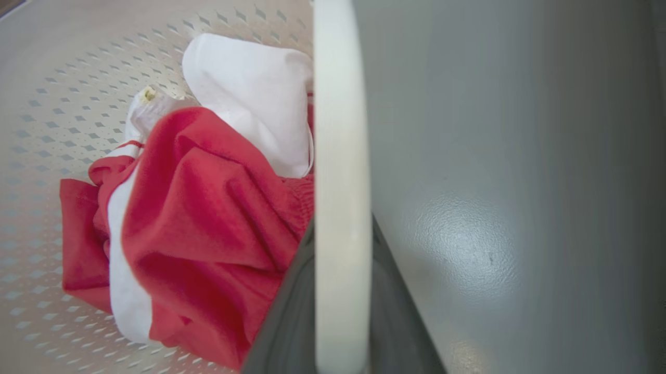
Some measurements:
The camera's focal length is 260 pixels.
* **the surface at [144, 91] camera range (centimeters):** 20.3
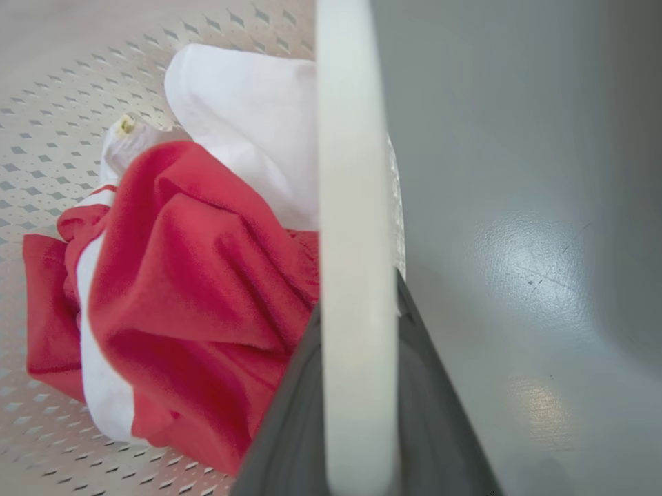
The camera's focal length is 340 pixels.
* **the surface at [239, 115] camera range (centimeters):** 17.4
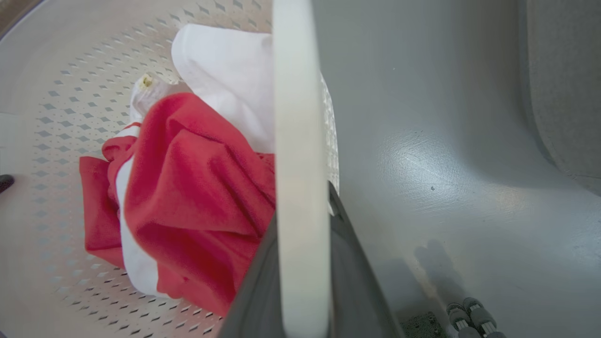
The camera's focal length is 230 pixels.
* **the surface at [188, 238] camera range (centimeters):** 14.5
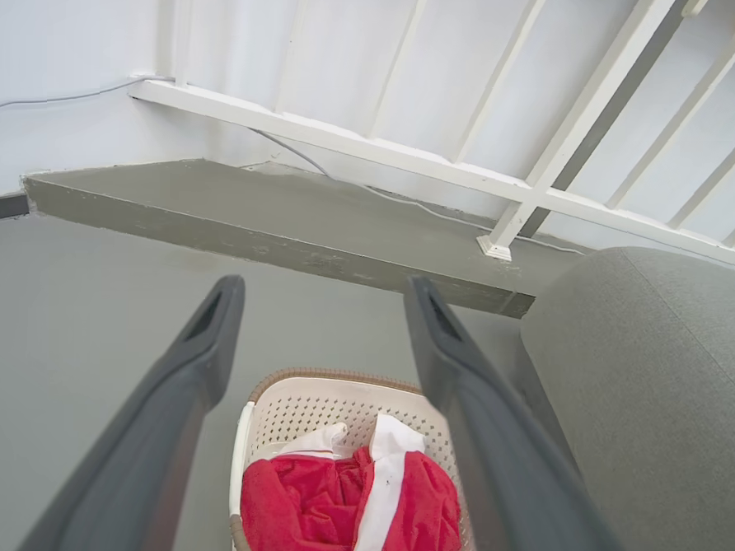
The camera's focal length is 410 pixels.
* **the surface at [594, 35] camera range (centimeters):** 95.0
